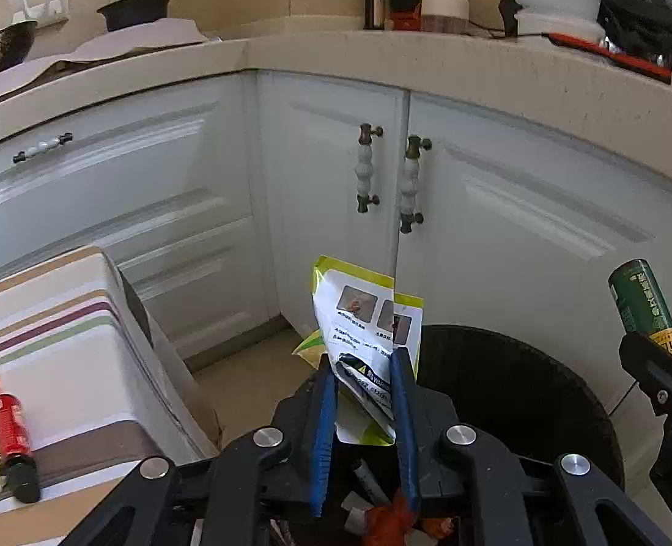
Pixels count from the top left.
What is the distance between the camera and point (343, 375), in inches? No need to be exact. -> 4 inches
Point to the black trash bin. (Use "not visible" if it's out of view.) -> (530, 381)
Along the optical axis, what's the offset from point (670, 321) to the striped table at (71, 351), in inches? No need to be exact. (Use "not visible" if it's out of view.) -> 4 inches
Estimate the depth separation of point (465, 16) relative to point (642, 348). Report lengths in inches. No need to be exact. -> 21 inches
